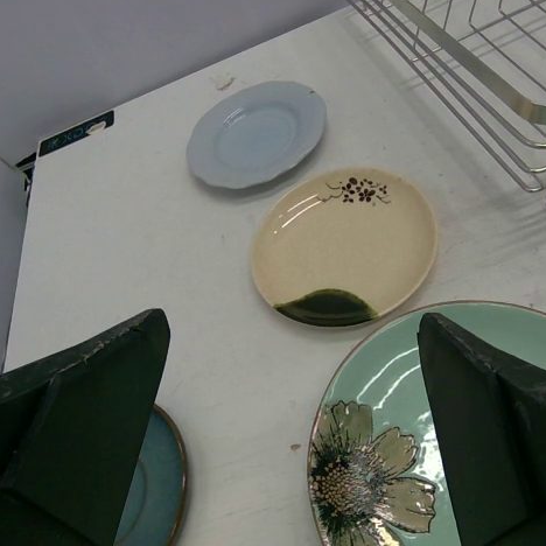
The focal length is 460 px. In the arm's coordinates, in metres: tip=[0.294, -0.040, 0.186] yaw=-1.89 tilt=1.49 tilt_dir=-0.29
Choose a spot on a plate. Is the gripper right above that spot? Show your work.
Plate: at (345, 247)
Spot straight below the gripper: (370, 444)
Gap right in the picture ~ -0.010 m
Gap up in the picture ~ 0.156 m
Picture right, in the arm's axes = (cos(yaw), sin(yaw)) = (cos(-1.89), sin(-1.89)) = (-0.314, -0.949)
Picture up, in the arm's axes = (-sin(yaw), cos(yaw)) = (0.949, -0.314)
Move = gap right * picture right + gap up * picture up = -0.010 * (-0.314, -0.949) + 0.156 * (0.949, -0.314) = (0.151, -0.039) m
New position = tip + move = (0.294, -0.040) + (0.151, -0.039) = (0.445, -0.079) m
Distance to move = sqrt(0.151**2 + (-0.039)**2) = 0.156 m
Lined up (within 0.02 m)? 0.156 >= 0.02, so no
